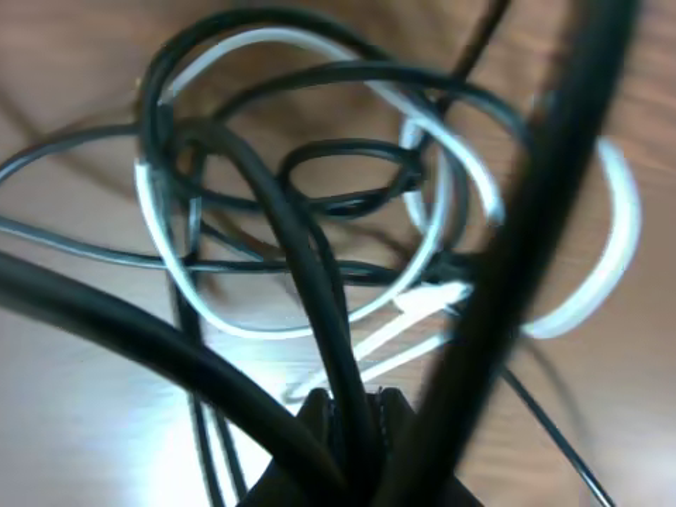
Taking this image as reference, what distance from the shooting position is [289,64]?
181 mm

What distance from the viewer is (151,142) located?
0.175 metres

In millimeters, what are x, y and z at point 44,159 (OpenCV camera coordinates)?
(-106, -34, 169)

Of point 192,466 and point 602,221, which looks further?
point 602,221

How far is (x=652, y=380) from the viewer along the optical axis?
0.853 ft

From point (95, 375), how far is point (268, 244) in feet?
0.286

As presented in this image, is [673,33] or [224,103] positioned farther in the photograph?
[673,33]

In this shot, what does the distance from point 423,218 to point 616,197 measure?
108 millimetres

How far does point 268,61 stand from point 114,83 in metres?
0.057

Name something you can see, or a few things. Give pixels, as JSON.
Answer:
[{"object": "thick black wire", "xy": [538, 211]}, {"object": "black cord", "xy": [318, 304]}]

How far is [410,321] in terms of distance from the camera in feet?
0.702

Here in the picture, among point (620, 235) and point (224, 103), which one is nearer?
point (224, 103)

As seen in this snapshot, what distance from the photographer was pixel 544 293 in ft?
0.752

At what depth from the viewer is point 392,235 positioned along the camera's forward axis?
20.5cm

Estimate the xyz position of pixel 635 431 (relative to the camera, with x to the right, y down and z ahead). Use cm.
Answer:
(17.9, 10.7, 26.5)

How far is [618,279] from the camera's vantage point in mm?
239

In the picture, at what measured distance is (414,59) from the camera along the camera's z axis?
19.1 cm

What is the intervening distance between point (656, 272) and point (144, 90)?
0.882 ft
